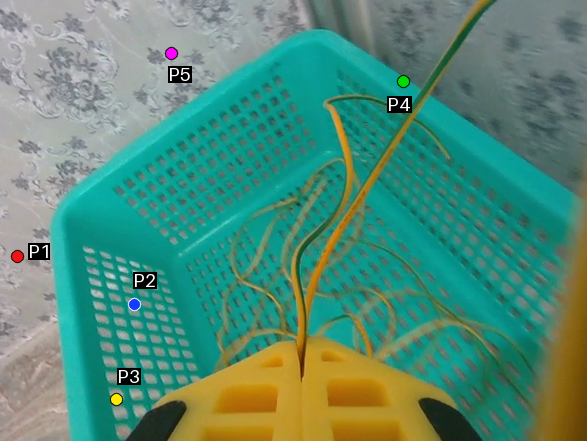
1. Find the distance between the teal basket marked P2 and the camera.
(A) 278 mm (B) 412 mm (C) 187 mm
(A) 278 mm
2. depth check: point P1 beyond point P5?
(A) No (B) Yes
(B) Yes
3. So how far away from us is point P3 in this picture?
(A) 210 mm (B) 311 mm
(A) 210 mm
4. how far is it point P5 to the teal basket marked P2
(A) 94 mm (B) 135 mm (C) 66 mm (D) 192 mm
(D) 192 mm
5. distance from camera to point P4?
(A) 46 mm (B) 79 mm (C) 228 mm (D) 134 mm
(C) 228 mm
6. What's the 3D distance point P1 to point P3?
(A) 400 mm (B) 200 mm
(B) 200 mm
